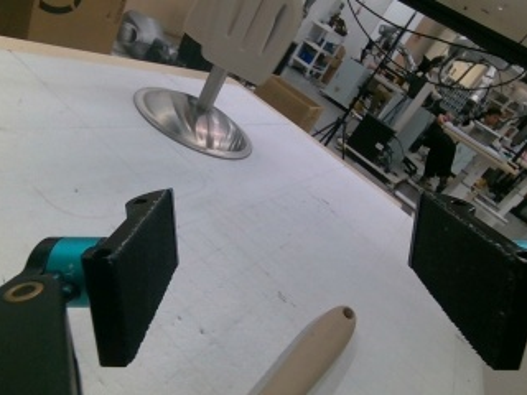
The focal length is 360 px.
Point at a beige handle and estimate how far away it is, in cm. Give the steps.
Pixel: (317, 348)
Edge pixels: (293, 344), (325, 370)
Apparent span = √((325 − 293)² + (370 − 344)²) = 41 px
Actual span ≈ 2.2 cm
Depth = focal length × actual span ÷ apparent span = 360 × 2.2 ÷ 41 = 19.3 cm
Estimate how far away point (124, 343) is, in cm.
7.0
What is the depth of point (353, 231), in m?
0.41
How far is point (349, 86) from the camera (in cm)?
464.2
